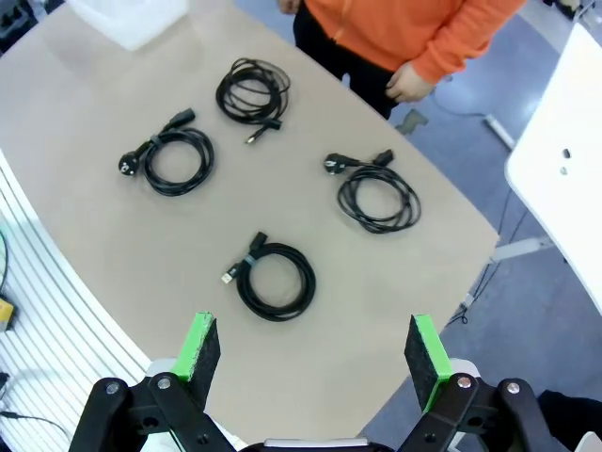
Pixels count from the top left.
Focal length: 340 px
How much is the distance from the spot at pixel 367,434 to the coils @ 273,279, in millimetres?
Around 1244 millimetres

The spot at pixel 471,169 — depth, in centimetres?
Around 169.3 centimetres

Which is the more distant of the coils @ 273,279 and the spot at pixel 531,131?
The spot at pixel 531,131

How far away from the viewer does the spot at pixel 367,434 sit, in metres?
Around 1.370 metres

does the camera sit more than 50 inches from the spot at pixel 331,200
Nope

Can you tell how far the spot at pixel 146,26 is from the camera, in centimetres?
Around 54.4 centimetres

